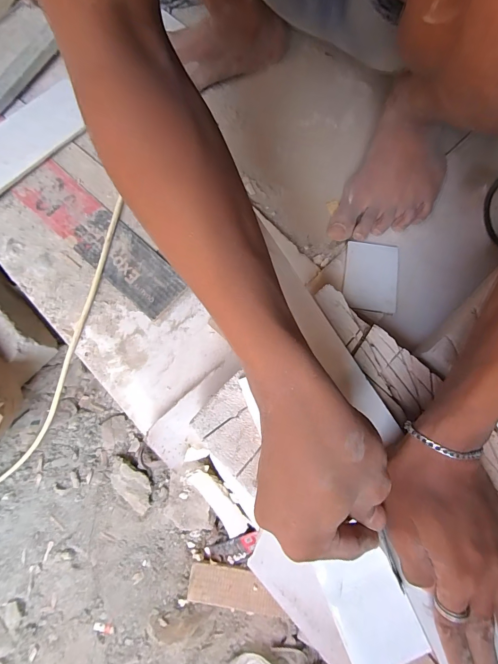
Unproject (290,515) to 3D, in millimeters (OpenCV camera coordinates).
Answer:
(23, 103, 192)

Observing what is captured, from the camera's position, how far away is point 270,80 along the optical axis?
51.2 centimetres

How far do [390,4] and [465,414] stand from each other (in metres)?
0.296

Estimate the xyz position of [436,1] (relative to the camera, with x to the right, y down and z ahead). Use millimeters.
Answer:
(85, -149, 153)

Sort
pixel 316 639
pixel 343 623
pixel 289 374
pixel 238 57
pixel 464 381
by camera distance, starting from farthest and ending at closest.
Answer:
pixel 238 57 > pixel 316 639 > pixel 343 623 > pixel 464 381 > pixel 289 374

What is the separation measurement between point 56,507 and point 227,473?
0.280 metres

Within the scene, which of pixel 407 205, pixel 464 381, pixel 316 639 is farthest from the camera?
pixel 407 205

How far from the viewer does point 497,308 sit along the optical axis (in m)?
0.235

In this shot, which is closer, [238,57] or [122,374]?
[122,374]

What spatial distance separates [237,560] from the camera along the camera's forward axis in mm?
465

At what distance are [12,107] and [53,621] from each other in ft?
2.403

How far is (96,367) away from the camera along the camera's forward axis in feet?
1.389

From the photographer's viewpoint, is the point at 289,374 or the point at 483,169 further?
the point at 483,169

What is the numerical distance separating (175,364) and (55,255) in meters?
0.219

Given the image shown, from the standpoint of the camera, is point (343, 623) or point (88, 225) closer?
point (343, 623)

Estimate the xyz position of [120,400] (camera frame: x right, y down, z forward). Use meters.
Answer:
(-0.155, 0.082, 0.415)

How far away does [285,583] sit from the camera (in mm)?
347

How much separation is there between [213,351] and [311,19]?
1.265 ft

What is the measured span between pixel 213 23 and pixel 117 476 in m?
0.620

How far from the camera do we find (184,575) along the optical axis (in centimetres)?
47.0

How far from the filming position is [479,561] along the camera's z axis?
0.754ft

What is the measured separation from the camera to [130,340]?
42.2cm

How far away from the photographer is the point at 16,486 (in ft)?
1.663
